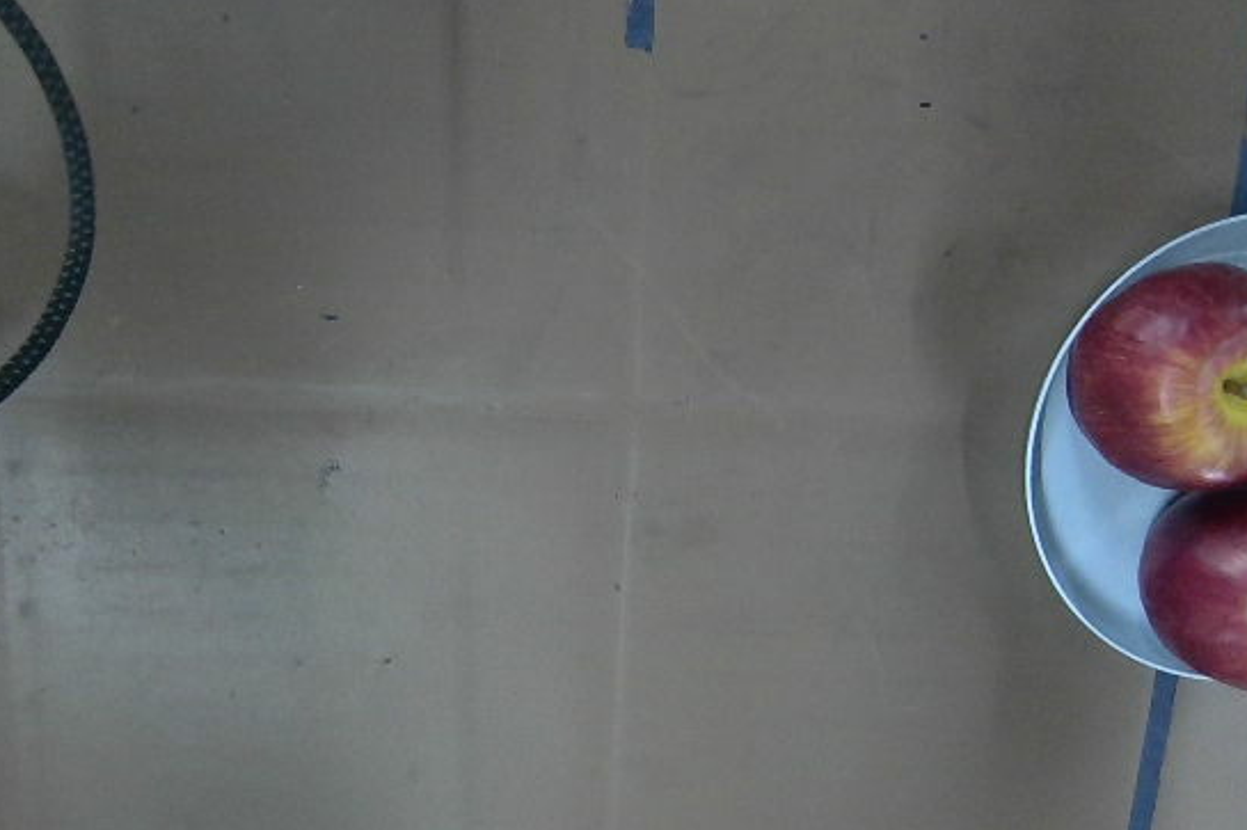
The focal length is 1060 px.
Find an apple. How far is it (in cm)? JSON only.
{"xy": [1184, 385], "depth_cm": 35.2}
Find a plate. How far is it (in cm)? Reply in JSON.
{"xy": [1092, 513], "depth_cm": 42.7}
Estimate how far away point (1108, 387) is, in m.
0.370
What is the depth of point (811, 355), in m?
0.417
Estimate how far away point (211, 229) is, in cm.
40.4
